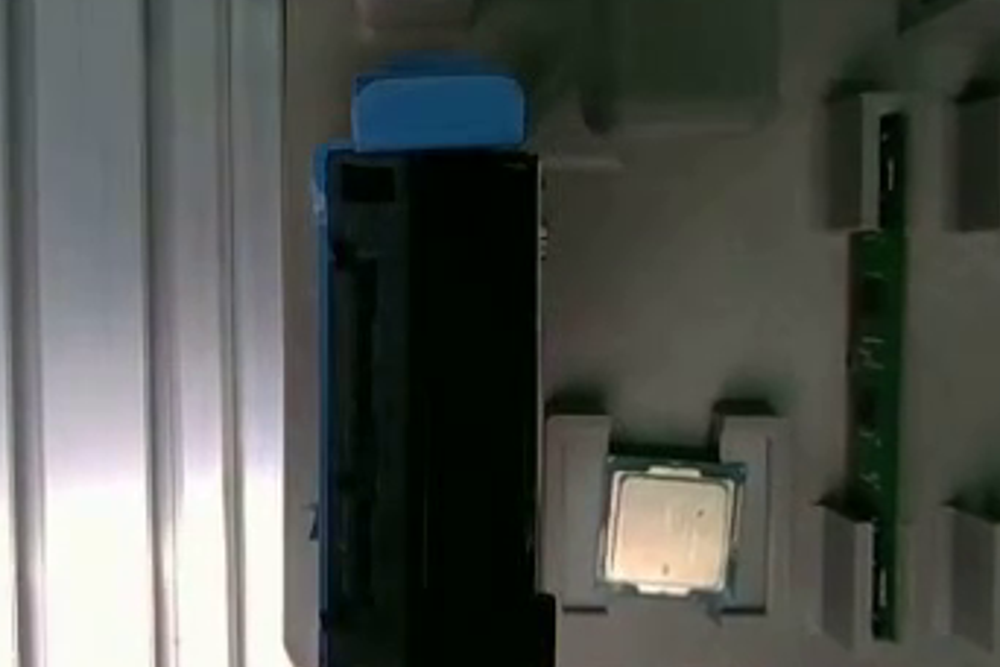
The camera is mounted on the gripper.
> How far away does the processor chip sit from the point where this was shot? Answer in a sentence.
The estimated depth of the processor chip from the camera is 30.8 centimeters.
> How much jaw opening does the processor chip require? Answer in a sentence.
To fit around the processor chip, the fingers should spread 3.4 centimeters.
